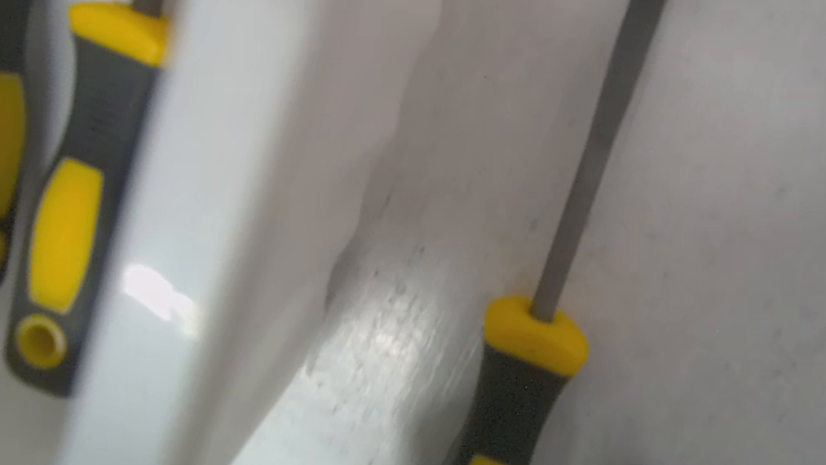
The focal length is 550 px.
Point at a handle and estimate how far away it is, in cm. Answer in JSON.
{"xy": [121, 39], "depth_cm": 7.3}
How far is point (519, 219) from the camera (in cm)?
9.2
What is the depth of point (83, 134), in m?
0.077
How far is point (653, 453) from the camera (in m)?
0.096
